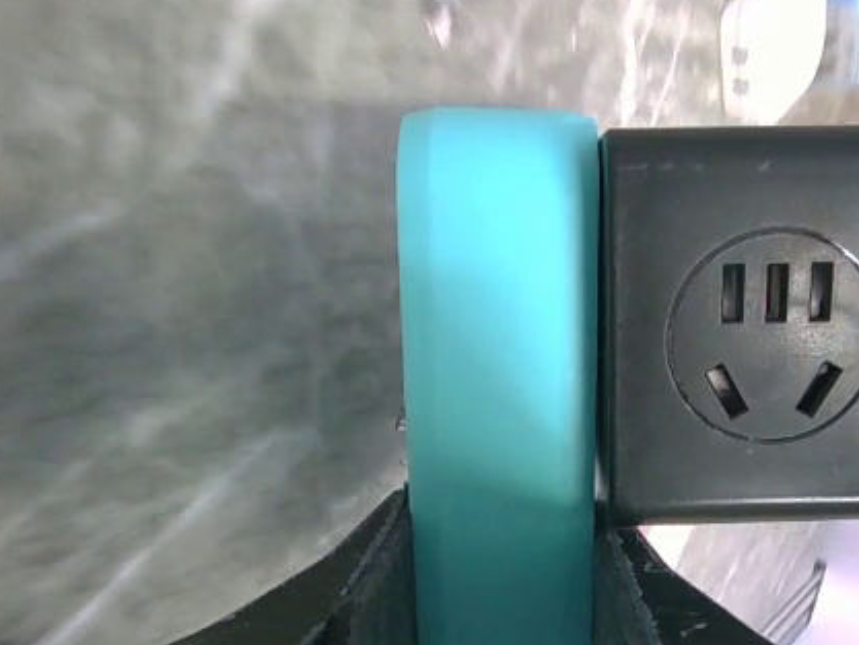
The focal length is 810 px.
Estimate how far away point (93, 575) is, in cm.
17.6
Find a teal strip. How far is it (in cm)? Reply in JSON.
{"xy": [495, 186], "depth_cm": 11.8}
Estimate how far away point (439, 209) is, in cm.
11.8
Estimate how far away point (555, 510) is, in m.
0.128
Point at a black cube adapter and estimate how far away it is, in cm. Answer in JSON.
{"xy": [806, 279], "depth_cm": 11.9}
